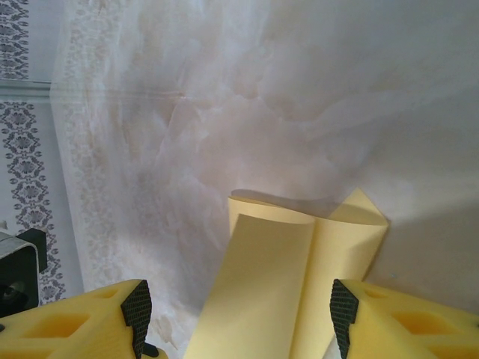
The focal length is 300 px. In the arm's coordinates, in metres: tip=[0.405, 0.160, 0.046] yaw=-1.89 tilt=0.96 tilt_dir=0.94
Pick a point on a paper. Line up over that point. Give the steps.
Paper: pixel (266, 307)
Going straight down, the gripper lands at: (311, 264)
Error right in the image ≈ -0.015 m
Error up in the image ≈ -0.023 m
Image right, in the arm's axes = (cos(yaw), sin(yaw)) = (cos(-1.89), sin(-1.89)) = (-0.314, -0.949)
Image up, in the arm's axes = (-sin(yaw), cos(yaw)) = (0.949, -0.314)
Move = error right × image right + error up × image up = -0.015 × (-0.314, -0.949) + (-0.023) × (0.949, -0.314) = (-0.017, 0.021) m
Goal = tip + move = (0.405, 0.160) + (-0.017, 0.021) = (0.388, 0.181) m
Length of the move = √((-0.017)² + 0.021²) = 0.027 m
Already lined up (within 0.02 m)? 0.027 ≥ 0.02, so no
